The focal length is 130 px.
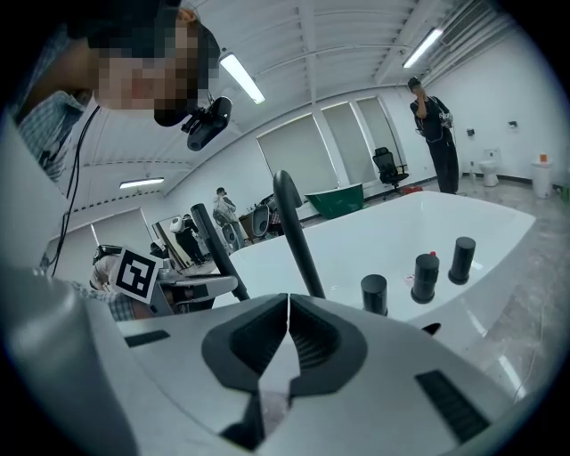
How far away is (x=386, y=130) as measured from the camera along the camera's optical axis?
97.62 inches

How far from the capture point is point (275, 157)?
3243 mm

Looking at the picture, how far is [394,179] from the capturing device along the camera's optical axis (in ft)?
7.571

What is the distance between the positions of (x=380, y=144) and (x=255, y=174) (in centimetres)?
330.8

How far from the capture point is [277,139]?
10.142ft

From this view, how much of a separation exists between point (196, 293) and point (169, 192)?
18.388ft

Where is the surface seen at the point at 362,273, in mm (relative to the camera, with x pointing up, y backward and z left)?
(-239, -611, -378)

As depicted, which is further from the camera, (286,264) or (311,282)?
(286,264)

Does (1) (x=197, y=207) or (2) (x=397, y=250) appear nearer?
(1) (x=197, y=207)

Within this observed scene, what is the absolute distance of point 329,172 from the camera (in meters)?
3.167

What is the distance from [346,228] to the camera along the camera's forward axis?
30.80 inches

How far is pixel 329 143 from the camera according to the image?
2.876m

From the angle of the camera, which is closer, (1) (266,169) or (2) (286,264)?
(2) (286,264)

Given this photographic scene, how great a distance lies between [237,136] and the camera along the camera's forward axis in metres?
2.854

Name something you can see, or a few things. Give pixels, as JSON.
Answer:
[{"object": "knobs", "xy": [427, 277]}]

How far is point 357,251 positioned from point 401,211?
0.380 metres

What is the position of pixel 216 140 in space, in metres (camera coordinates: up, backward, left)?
(2.189, -2.809, 1.787)

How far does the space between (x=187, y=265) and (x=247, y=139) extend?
406.7cm
